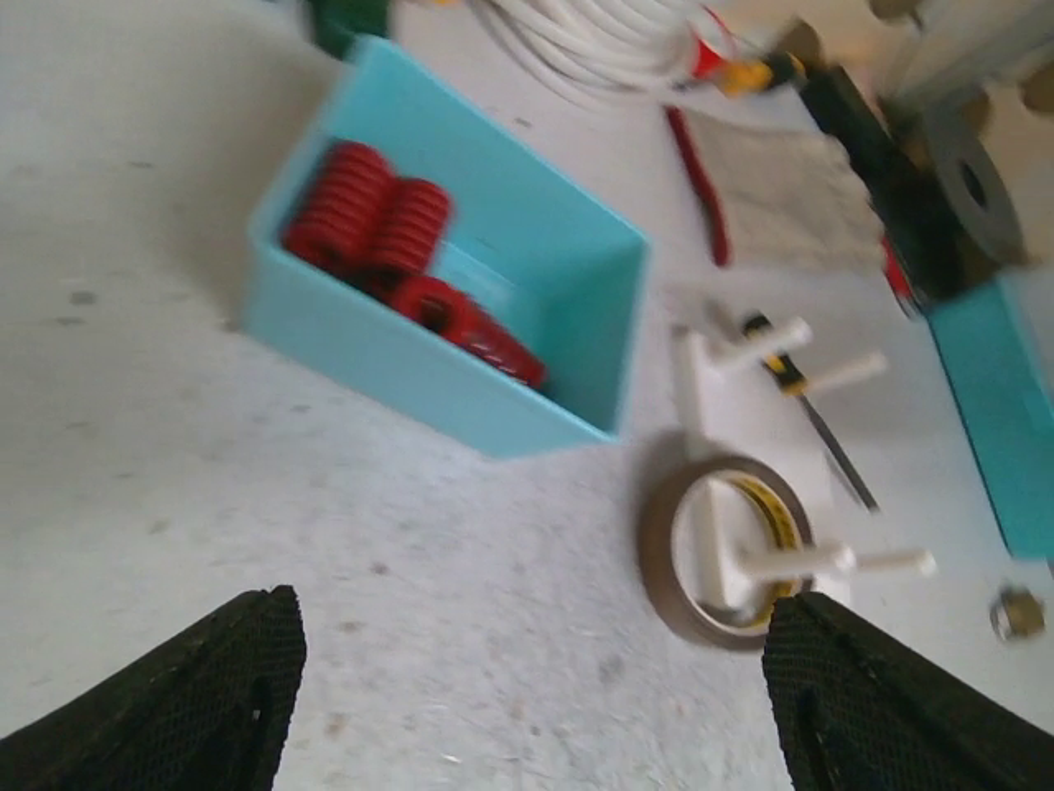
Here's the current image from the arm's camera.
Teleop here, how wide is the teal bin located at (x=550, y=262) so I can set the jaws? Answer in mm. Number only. 143
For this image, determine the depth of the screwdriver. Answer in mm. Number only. 430
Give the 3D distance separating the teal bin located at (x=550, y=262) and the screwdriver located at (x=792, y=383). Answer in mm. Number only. 212
